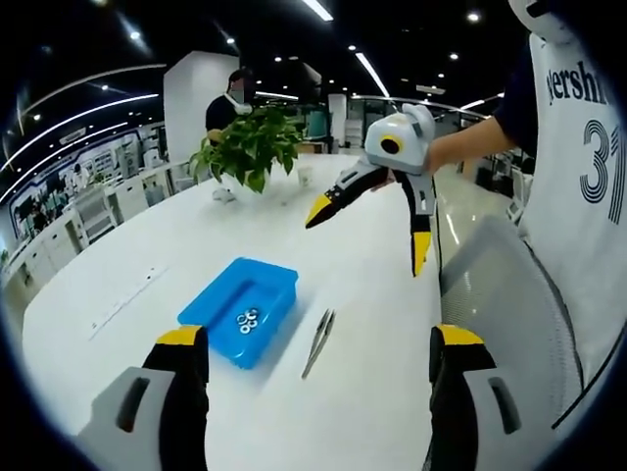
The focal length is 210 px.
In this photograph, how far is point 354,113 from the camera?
5.481m

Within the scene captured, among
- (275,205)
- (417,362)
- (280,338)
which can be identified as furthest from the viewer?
(275,205)

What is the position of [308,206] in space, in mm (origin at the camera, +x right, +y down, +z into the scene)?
(-29, -98, 678)

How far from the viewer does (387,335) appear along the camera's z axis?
10.43 inches

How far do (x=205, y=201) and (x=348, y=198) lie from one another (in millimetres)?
736

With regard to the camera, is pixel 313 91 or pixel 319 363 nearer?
pixel 319 363

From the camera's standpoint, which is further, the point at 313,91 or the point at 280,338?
the point at 313,91

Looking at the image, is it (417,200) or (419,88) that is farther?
(419,88)

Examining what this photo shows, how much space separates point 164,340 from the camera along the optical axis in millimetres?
70

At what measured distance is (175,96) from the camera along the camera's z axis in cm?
241.5

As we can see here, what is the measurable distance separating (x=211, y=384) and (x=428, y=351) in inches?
11.86

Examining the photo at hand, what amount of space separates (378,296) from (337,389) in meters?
0.176

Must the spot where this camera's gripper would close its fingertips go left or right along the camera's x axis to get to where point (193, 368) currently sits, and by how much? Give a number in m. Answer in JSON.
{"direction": "left", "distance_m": 0.056}

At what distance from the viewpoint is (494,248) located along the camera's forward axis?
24.5 cm

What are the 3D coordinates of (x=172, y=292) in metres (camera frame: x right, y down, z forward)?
(-0.291, 0.115, 0.333)

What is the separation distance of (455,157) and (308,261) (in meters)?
0.344

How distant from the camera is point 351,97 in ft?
17.161

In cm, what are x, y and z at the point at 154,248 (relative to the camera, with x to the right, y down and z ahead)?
(-47.9, 3.7, 47.0)

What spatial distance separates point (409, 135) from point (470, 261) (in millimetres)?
263

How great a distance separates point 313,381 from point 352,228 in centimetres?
40.5

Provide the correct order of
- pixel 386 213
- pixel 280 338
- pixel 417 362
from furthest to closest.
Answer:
pixel 386 213 > pixel 280 338 > pixel 417 362

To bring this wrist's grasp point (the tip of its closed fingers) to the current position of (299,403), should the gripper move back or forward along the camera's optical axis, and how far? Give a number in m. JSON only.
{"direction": "forward", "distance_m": 0.067}

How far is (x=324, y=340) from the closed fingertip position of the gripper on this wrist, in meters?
0.175

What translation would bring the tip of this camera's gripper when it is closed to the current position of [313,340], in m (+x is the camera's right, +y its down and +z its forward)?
(-0.009, 0.089, 0.150)

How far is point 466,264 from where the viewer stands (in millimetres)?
309

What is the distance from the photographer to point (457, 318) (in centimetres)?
27.1

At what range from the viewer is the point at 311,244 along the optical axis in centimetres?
48.3
